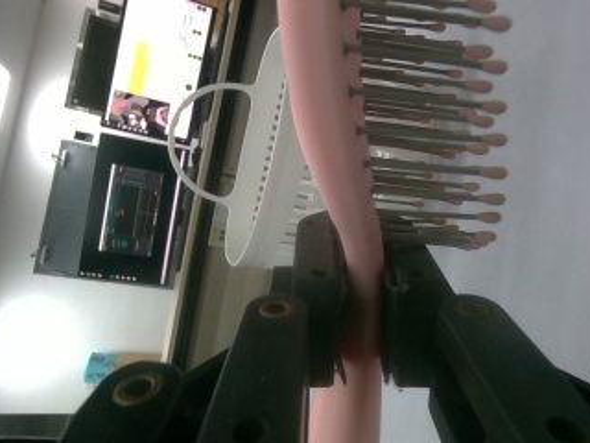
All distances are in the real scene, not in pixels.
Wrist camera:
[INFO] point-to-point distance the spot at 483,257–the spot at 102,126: 176 cm
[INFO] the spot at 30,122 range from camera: 392 cm
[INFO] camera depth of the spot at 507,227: 18 cm
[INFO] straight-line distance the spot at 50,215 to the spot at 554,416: 464 cm
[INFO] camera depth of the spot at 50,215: 401 cm
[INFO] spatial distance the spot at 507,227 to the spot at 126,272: 176 cm
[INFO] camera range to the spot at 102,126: 166 cm
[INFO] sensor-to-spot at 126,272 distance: 173 cm
